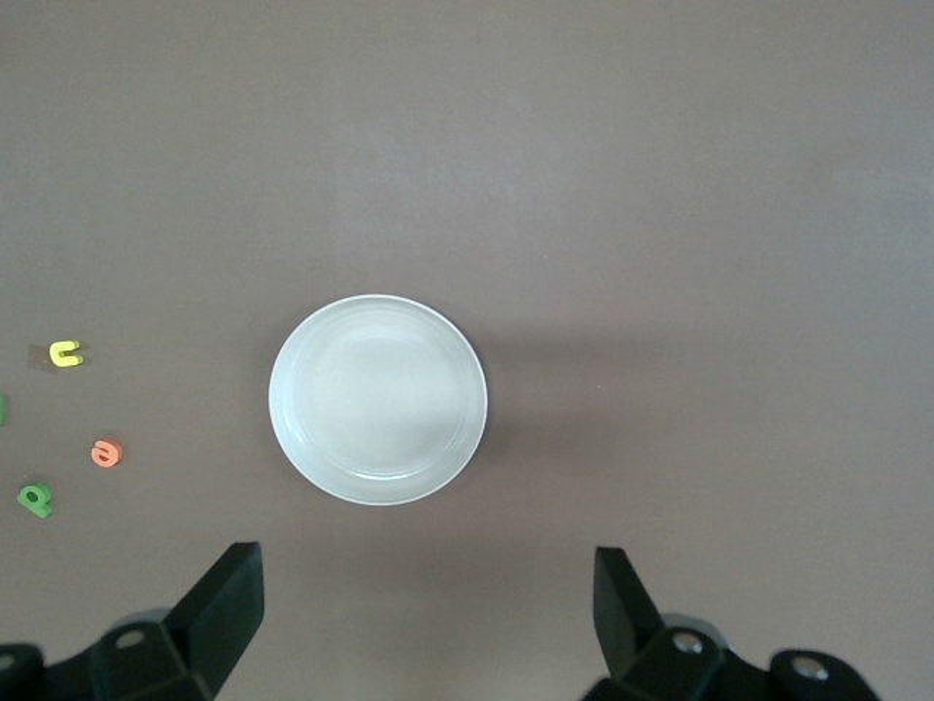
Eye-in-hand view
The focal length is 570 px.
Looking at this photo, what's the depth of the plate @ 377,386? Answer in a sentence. The plate @ 377,386 appears at a camera distance of 53.1 cm.
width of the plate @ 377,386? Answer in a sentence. The breadth of the plate @ 377,386 is about 19.9 cm.
